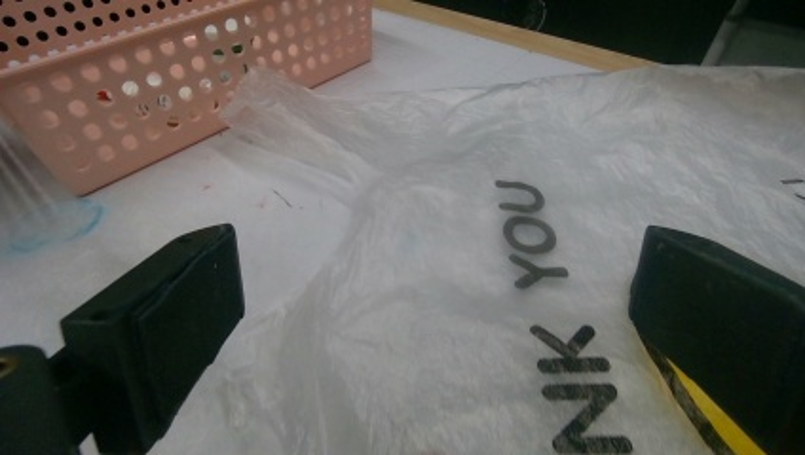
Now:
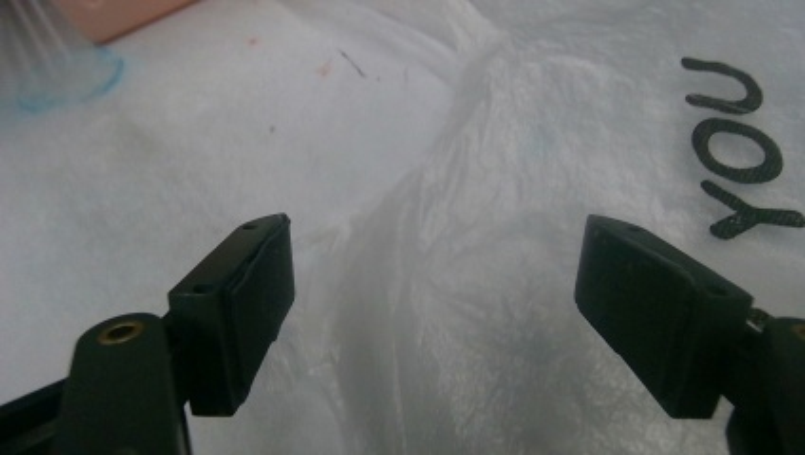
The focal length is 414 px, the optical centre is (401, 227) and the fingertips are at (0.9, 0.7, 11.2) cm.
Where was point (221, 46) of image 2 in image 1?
[181, 191]
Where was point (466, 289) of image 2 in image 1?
[362, 336]
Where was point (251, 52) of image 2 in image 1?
[206, 194]
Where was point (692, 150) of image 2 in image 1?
[503, 237]
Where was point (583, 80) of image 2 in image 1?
[434, 199]
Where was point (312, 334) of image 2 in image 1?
[261, 383]
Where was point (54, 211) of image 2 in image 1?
[47, 325]
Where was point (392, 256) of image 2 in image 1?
[312, 320]
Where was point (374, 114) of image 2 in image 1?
[299, 232]
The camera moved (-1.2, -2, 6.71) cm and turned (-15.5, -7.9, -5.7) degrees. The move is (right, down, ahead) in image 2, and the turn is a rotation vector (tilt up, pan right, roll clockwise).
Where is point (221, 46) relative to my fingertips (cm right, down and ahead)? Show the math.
Same point in image 1: (181, 191)
Lens distortion: small
Corrected for the turn = (181, 191) rotated by (15.5, 7.9, 5.7) degrees = (248, 59)
Parallax in x = 248 - 221 = 27 px
Pixels from centre = 248 - 401 = -153 px
Depth = (focal length * move right - pixels from centre * move ahead) / parallax = (414 * (-1.2) - (-153) * 6.71) / 27 = (-496.8 - (-1026.63)) / 27 = 529.83 / 27 = 19.6 cm
Right of the camera ≈ -8.7 cm
Down from the camera ≈ -8.7 cm
Offset = (right, down, depth) - fingertips = (-8.7, -8.7, 19.6) - (0.9, 0.7, 11.2) = (-9.6, -9.4, 8.4) cm
Would closing now pinch that exact spot? no
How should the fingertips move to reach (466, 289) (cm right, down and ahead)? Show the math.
Same point in image 1: (362, 336)
Lens distortion: small
Corrected for the turn = (362, 336) rotated by (15.5, 7.9, 5.7) degrees = (415, 220)
Parallax in y = 220 - 289 = -69 px
Pixels from centre = 220 - 227 = -7 px
Depth = (focal length * move down - pixels from centre * move ahead) / parallax = (414 * (-2) - (-7) * 6.71) / (-69) = (-828 - (-46.97)) / (-69) = -781.03 / (-69) = 11.3 cm
Right of the camera = (x - centre x) * depth / focal length = (466 - 401) * 11.3 / 414 = 1.8 cm
Down from the camera = (y - centre y) * depth / focal length = (289 - 227) * 11.3 / 414 = 1.7 cm
Offset = (right, down, depth) - fingertips = (1.8, 1.7, 11.3) - (0.9, 0.7, 11.2) = (0.9, 1.0, 0.1) cm
Would closing now pinch that exact spot? maybe
